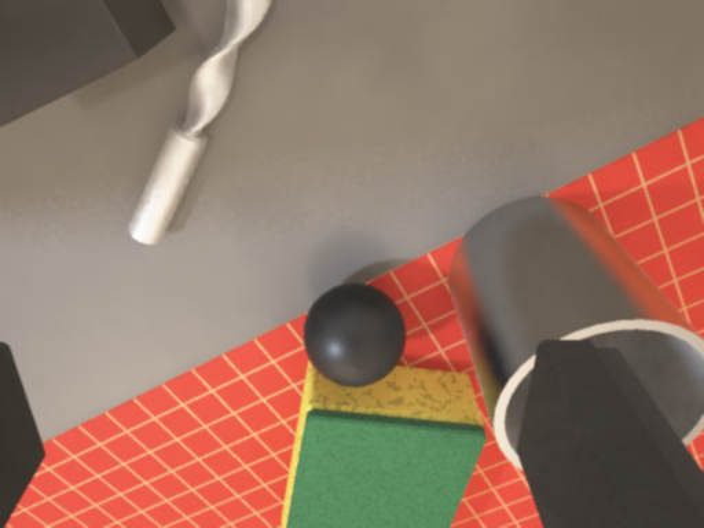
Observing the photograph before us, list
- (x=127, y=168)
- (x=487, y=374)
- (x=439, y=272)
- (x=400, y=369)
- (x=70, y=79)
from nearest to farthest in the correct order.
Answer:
(x=70, y=79) → (x=487, y=374) → (x=127, y=168) → (x=439, y=272) → (x=400, y=369)

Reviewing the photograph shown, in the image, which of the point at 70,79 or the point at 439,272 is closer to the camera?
the point at 70,79

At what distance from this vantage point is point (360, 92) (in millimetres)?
197

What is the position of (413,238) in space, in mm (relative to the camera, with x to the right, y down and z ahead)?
(24, -10, 227)

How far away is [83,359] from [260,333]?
7.9 centimetres

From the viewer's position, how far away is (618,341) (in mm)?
217

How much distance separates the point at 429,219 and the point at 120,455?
19.0 centimetres

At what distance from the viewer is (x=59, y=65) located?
0.147m

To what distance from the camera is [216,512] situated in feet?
1.009

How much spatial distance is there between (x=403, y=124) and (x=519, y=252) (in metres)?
0.059

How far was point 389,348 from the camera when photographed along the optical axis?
20.9 cm

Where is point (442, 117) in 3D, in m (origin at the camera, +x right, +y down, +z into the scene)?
(0.031, -0.051, 0.203)

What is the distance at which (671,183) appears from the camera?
217 mm

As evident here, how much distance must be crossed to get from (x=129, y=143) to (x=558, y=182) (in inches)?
6.14

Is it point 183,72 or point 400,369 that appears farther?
point 400,369

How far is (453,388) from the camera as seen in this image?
0.820 ft

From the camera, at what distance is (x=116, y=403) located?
0.876ft
